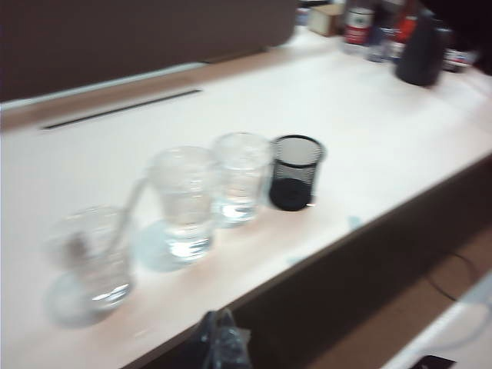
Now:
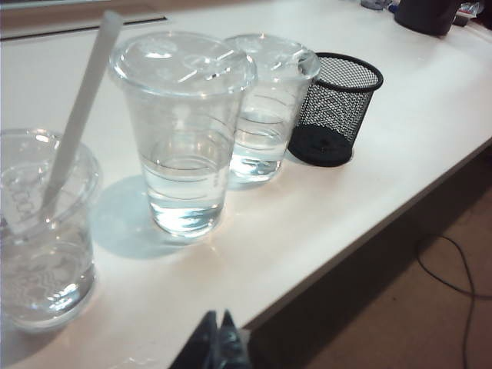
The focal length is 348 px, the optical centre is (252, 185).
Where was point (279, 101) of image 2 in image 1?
[245, 178]
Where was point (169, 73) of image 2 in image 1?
[172, 177]
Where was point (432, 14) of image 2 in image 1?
[419, 69]
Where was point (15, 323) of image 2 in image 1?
[93, 304]
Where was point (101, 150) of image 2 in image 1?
[143, 199]
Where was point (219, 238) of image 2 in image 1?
[208, 260]
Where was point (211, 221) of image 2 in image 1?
[203, 249]
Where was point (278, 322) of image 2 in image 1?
[290, 326]
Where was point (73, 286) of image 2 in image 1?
[122, 286]
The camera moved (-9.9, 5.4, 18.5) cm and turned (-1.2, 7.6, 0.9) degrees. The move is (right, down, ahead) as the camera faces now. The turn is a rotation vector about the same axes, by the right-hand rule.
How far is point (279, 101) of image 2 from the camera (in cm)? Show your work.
Same point in image 1: (245, 178)
Lens distortion: small
Without the rotation = (245, 178) rotated by (1.2, -7.6, -0.9) degrees = (198, 171)
Shift in x = 198 - 279 = -81 px
Pixels from centre = 198 - 252 = -54 px
Depth = (focal length * move right - pixels from centre * move ahead) / shift = (348 * (-9.9) - (-54) * 18.5) / (-81) = (-3445.2 - (-999)) / (-81) = -2446.2 / (-81) = 30.2 cm
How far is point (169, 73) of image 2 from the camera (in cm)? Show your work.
Same point in image 1: (172, 177)
Lens distortion: small
Without the rotation = (172, 177) rotated by (1.2, -7.6, -0.9) degrees = (121, 171)
Shift in y = 171 - 73 = 98 px
Pixels from centre = 171 - 185 = -14 px
Depth = (focal length * move down - pixels from centre * move ahead) / shift = (348 * 5.4 - (-14) * 18.5) / 98 = (1879.2 - (-259)) / 98 = 2138.2 / 98 = 21.8 cm
